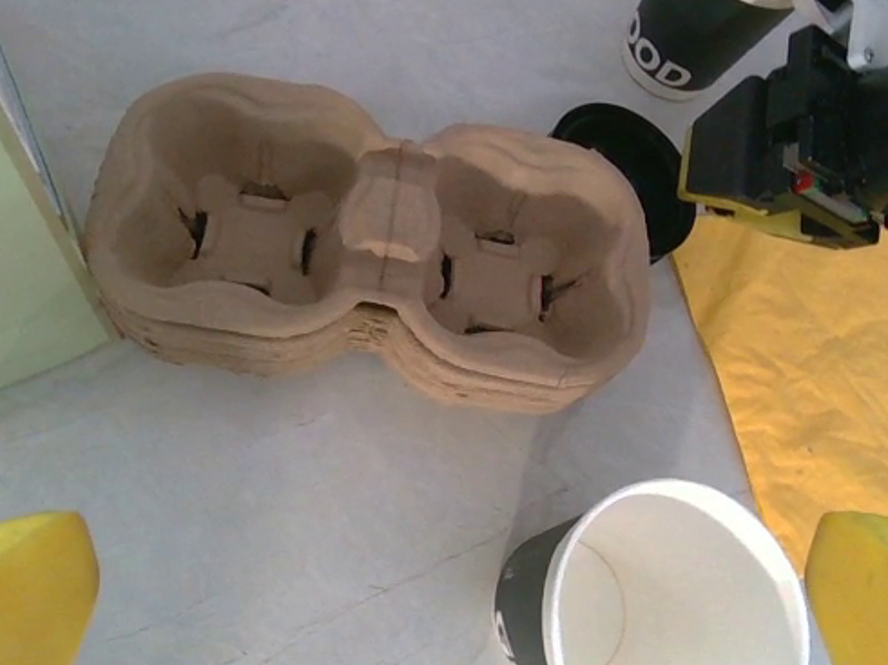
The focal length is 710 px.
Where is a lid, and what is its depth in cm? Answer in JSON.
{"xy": [620, 134], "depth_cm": 38.9}
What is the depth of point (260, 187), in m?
0.303
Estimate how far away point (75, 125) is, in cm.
35.2
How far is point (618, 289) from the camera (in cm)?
28.6
